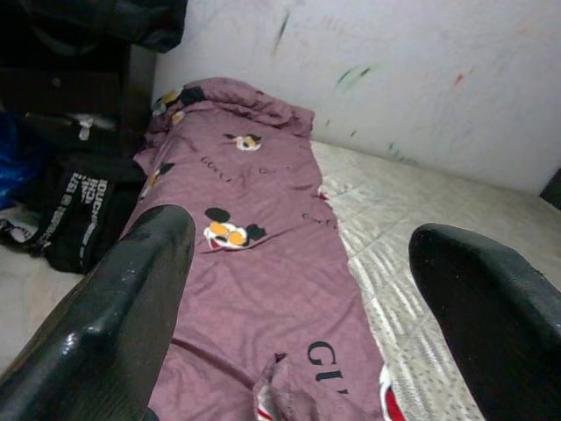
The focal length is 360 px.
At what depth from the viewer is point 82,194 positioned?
988 millimetres

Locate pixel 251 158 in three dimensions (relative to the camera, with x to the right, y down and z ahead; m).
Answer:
(-0.093, -0.146, 1.059)

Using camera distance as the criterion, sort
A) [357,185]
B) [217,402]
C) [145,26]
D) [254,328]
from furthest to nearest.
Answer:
1. [357,185]
2. [145,26]
3. [254,328]
4. [217,402]

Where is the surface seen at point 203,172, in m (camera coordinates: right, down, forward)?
(-0.200, -0.090, 0.906)

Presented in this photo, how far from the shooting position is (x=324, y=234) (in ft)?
2.743

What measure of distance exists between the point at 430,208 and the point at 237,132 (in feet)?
2.338

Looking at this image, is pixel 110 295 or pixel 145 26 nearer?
pixel 110 295

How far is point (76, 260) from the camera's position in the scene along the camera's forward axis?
101.4 centimetres

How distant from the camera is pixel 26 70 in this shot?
0.878m

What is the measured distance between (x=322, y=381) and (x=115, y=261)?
497 mm

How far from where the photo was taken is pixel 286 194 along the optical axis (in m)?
0.939

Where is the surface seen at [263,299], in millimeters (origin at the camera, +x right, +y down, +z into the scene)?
(-32, 157, 606)

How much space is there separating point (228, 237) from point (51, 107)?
63.4 centimetres

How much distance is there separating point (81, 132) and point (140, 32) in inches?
13.44

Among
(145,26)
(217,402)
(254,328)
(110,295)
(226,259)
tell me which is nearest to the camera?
(110,295)

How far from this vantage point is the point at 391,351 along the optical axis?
2.015 feet

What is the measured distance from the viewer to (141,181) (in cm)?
104.1

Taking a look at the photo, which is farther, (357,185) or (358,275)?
(357,185)

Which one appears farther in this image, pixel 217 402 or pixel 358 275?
pixel 358 275

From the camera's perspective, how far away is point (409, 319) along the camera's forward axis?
0.697 meters

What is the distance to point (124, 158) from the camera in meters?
1.071

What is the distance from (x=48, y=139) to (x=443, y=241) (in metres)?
1.154

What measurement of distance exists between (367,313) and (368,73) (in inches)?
40.58
